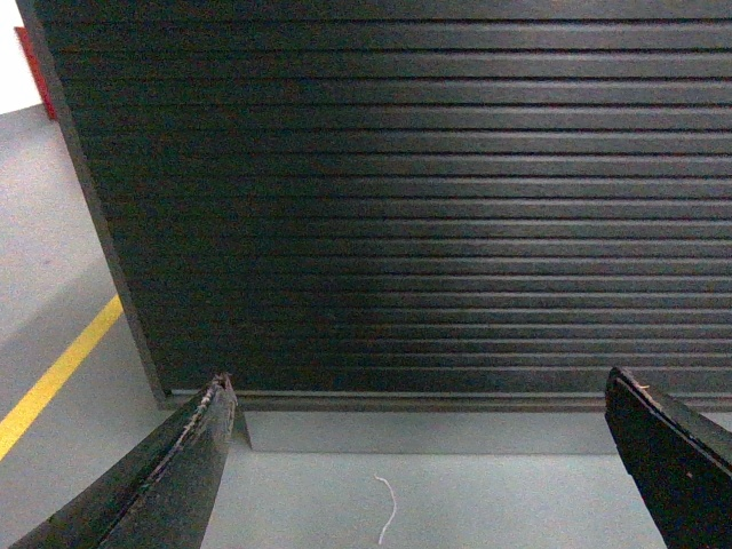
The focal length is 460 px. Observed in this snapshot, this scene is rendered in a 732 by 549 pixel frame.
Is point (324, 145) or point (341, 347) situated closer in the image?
point (324, 145)

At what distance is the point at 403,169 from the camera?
467mm

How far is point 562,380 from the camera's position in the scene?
0.619m

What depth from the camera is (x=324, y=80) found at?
16.80 inches

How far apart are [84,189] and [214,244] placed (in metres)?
0.142

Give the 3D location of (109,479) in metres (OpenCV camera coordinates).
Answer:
(-0.041, 0.030, 0.071)

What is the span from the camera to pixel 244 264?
52.9cm

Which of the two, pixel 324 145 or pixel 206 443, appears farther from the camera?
pixel 324 145

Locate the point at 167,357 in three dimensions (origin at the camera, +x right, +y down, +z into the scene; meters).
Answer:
(-0.272, 0.095, 0.601)

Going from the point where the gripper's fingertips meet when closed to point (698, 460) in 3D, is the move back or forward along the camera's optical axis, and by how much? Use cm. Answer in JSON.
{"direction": "back", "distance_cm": 2.7}

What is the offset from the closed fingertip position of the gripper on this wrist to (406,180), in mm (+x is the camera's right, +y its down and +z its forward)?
(23, -131, 374)

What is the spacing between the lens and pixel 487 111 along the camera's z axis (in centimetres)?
43.6

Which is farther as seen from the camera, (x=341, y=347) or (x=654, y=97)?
(x=341, y=347)

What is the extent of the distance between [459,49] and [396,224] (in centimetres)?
17.8

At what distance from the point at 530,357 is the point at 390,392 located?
192 millimetres

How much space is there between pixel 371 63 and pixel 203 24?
0.151m

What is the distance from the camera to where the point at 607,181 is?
0.470m

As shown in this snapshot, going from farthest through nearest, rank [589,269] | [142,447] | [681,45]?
[589,269]
[681,45]
[142,447]

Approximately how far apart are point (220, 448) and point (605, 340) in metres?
0.580

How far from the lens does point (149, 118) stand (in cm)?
44.6

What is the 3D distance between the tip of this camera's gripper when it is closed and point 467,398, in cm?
57.2

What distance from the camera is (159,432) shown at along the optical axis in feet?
0.264

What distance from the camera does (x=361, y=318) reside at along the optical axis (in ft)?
1.824

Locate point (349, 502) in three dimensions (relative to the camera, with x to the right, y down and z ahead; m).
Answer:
(-0.038, 0.314, 0.663)

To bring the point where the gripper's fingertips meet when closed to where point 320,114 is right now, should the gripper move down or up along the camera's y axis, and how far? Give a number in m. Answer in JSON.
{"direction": "up", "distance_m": 0.186}

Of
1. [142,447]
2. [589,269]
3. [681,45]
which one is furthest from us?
[589,269]

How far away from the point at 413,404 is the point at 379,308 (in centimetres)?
18.4
